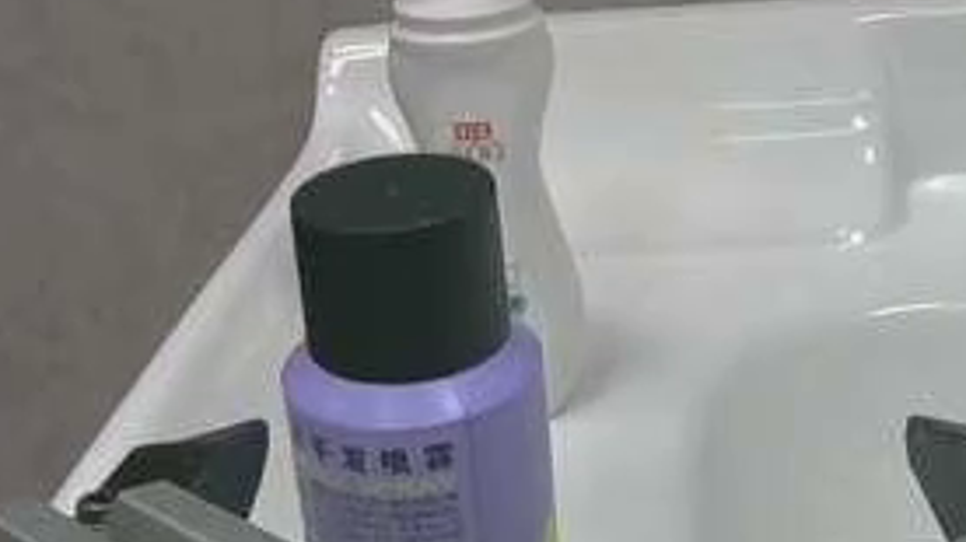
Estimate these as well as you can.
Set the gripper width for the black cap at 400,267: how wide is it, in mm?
32 mm
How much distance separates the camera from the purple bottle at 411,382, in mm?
211 mm
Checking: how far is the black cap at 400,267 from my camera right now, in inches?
8.2 in
